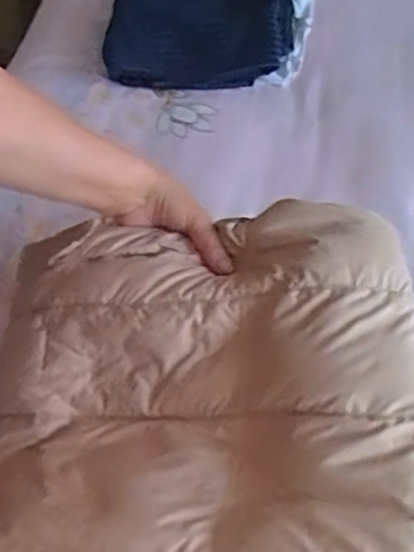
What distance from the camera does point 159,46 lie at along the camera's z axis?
88.7 cm

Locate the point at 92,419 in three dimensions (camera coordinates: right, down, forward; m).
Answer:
(-0.094, 0.115, 0.541)

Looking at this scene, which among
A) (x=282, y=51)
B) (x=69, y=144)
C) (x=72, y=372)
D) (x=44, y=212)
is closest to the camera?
(x=69, y=144)

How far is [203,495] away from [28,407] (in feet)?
0.56

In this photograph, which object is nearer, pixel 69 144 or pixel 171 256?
pixel 69 144

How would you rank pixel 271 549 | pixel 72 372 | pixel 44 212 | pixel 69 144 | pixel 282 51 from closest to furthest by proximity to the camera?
pixel 271 549 < pixel 69 144 < pixel 72 372 < pixel 44 212 < pixel 282 51

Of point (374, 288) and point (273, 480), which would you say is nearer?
point (273, 480)

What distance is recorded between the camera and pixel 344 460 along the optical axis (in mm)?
459

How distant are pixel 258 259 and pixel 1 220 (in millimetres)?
352

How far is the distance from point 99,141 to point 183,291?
147mm

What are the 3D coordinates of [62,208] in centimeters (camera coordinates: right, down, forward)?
(-17.6, -8.4, 79.1)

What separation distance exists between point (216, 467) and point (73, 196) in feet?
0.82

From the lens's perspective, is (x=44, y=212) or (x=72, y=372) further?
(x=44, y=212)

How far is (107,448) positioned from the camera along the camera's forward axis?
51.7 cm

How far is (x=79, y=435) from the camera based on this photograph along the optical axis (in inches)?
20.89

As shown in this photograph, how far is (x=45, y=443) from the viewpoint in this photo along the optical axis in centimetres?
53.3

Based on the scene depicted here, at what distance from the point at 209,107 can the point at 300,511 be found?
548 mm

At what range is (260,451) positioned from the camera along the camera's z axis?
486 mm

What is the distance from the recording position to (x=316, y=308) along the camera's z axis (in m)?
0.51

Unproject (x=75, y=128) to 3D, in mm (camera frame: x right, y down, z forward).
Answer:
(-106, -119, 517)

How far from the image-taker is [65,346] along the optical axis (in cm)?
55.6

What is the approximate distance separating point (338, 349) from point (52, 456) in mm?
237

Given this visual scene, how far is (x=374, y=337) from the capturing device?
1.630ft
